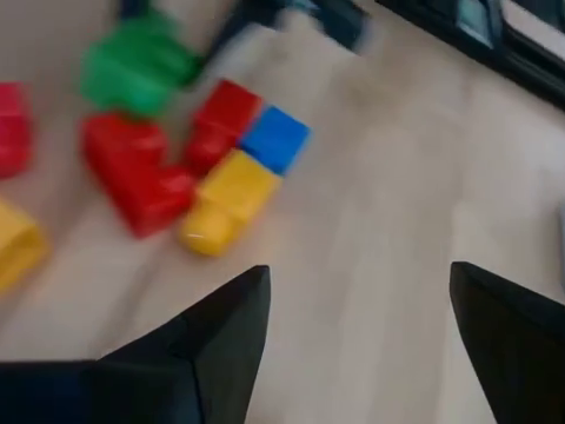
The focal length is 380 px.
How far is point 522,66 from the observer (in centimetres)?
40.6

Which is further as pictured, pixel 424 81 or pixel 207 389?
pixel 424 81

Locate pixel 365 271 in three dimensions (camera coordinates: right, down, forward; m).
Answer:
(0.056, 0.040, 0.251)

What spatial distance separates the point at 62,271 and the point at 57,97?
10.6cm

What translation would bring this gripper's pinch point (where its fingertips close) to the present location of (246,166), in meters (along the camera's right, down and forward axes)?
(-0.041, -0.044, 0.113)

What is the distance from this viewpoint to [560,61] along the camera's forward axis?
449 millimetres

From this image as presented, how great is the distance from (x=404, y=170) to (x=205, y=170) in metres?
0.16

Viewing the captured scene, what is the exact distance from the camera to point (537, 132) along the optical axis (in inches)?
15.35

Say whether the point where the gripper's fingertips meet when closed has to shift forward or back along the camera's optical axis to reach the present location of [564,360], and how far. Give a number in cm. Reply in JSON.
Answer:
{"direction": "back", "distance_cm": 5.2}

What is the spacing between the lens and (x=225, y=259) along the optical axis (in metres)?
0.23

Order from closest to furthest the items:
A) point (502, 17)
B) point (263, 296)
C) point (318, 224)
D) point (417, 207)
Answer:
1. point (263, 296)
2. point (318, 224)
3. point (417, 207)
4. point (502, 17)

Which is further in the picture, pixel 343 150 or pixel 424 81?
pixel 424 81

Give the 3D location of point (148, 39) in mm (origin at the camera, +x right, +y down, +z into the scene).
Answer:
(-71, -93, 213)

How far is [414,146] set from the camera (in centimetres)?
31.8

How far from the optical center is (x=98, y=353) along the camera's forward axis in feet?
0.62

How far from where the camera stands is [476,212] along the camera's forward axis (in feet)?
1.01

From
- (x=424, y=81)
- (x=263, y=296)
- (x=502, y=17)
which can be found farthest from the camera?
(x=502, y=17)

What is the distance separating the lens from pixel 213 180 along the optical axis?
0.21 meters

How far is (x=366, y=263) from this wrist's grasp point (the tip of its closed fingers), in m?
0.15

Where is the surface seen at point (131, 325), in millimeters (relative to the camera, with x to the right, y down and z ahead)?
(-74, 56, 197)

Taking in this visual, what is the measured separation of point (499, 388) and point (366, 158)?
23.5cm

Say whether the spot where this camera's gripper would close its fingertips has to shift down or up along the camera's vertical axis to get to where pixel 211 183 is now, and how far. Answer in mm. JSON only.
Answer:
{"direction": "up", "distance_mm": 34}

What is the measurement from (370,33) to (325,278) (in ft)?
0.84

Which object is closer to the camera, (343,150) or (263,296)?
(263,296)

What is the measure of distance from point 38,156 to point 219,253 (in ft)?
0.36

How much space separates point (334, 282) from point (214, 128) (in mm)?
118

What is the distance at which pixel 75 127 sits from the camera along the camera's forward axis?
0.23 metres
